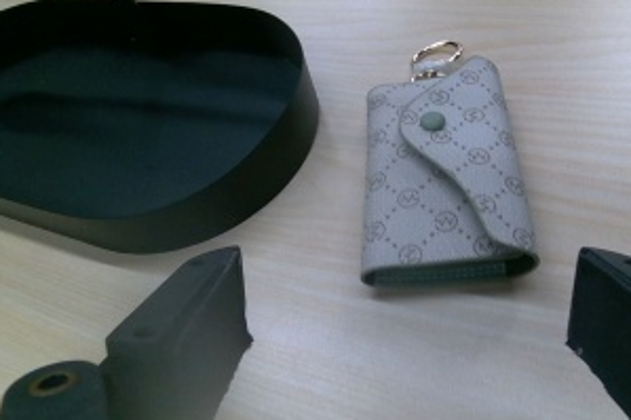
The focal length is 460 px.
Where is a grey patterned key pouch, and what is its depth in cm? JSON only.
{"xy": [450, 233], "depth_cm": 16.8}
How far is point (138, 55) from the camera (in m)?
0.310
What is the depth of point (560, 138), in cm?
20.9
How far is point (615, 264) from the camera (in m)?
0.087
